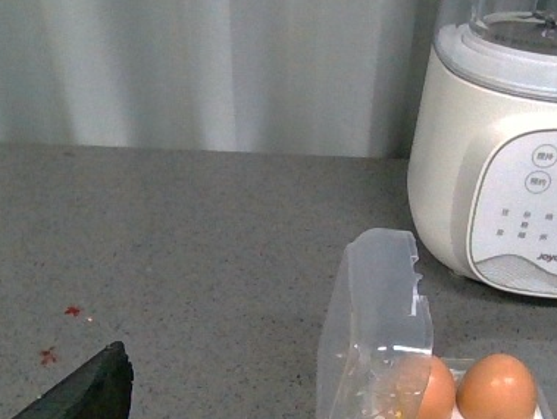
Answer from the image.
If I'm looking through this camera, how far away is the point at <94, 205>? Use centimetres.
Answer:
58.5 centimetres.
In this picture, how far from the camera is the point at <518, 402>? Use centimetres.
Answer:
30.3 centimetres.
how far away is the point at <482, 143> from the camera in this shot
Use centimetres.
Answer:
39.3 centimetres.
